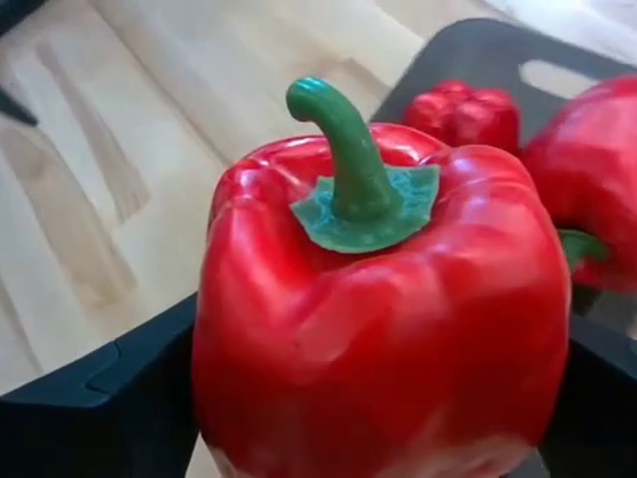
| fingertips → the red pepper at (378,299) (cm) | 5 |
